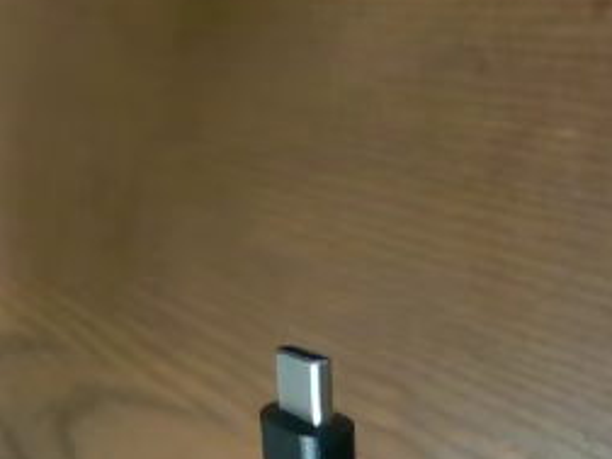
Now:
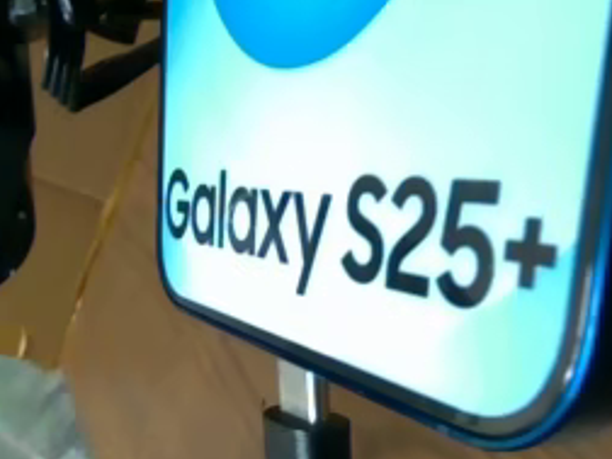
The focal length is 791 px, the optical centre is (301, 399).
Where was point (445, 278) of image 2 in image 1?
moved
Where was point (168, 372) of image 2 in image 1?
out of view
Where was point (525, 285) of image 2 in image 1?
moved
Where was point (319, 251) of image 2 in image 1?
moved
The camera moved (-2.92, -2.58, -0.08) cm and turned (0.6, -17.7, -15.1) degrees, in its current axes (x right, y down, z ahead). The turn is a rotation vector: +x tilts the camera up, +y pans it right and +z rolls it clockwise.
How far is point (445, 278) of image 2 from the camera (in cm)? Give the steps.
Same point in image 1: it moved, so can't triangulate
Depth ~ 5.7 cm
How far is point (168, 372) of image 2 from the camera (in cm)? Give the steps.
Same point in image 1: out of view, so can't triangulate
Depth ~ 64.7 cm
